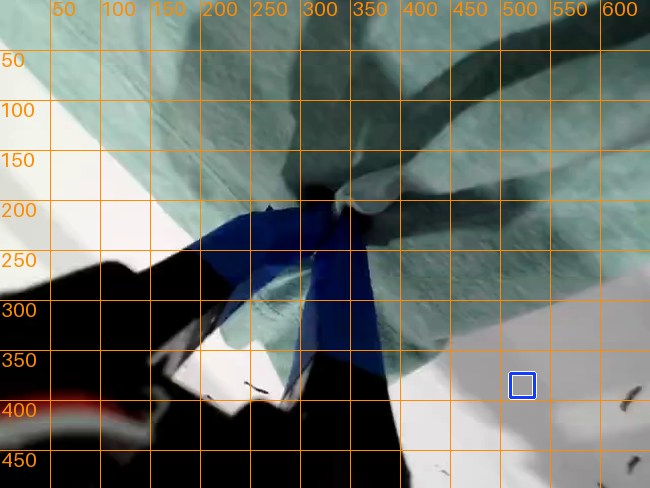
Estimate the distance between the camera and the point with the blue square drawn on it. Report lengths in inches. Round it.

The camera is 6in from the point with the blue square drawn on it.

